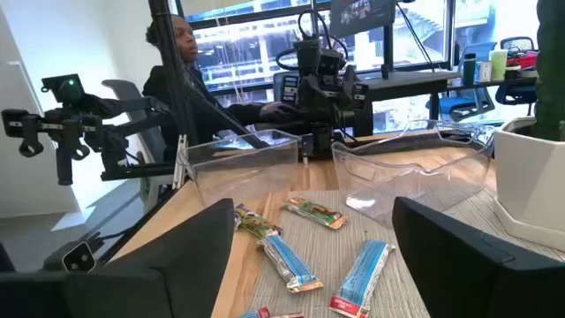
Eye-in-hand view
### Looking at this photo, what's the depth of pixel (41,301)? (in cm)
3.6

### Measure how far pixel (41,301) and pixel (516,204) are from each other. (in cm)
47.2

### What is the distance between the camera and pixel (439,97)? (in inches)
111.0

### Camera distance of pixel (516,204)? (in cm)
37.1

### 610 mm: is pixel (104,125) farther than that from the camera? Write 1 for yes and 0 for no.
1

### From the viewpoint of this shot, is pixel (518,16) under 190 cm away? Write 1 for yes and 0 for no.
0

